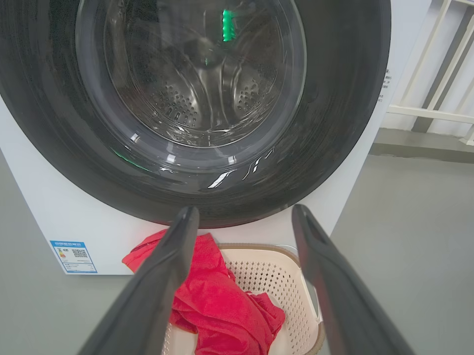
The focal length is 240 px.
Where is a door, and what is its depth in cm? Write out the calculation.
Pixel: (334, 114)
Edges: (10, 114), (371, 114)
Apparent size = 371 - 10 = 361 px
Physical size: about 46.8 cm
Depth = focal length * physical size / apparent size = 240 * 46.8 / 361 = 31.1 cm
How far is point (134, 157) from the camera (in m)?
0.368
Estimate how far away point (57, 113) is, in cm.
30.9
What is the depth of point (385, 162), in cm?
126.4
